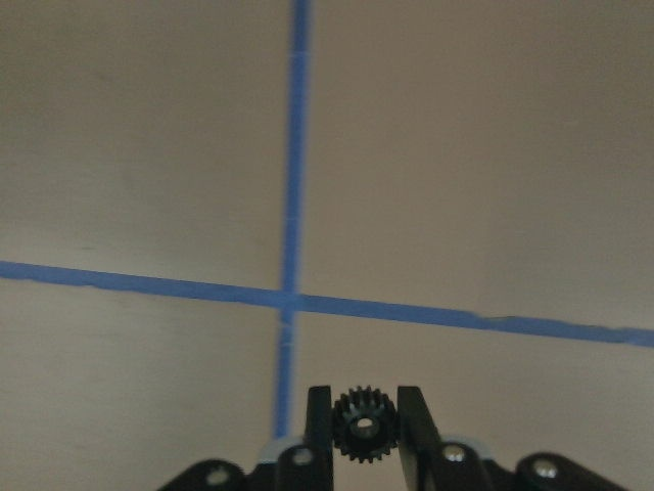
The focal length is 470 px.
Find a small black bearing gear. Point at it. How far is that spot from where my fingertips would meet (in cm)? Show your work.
Where the fingertips would meet: at (365, 420), depth ≈ 16.0 cm
Small black bearing gear: at (364, 413), depth ≈ 14.1 cm
Forward = object depth - fingertip depth = 14.1 - 16.0 = -1.9 cm
Right of the fingertips ≈ -0.2 cm
Down from the fingertips ≈ -0.9 cm
Distance = √(forward² + right² + down²) = √((-1.9)² + (-0.2)² + (-0.9)²) = 2.1 cm
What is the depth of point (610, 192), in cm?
24.5
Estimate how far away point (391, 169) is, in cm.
24.9
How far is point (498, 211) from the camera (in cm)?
25.0
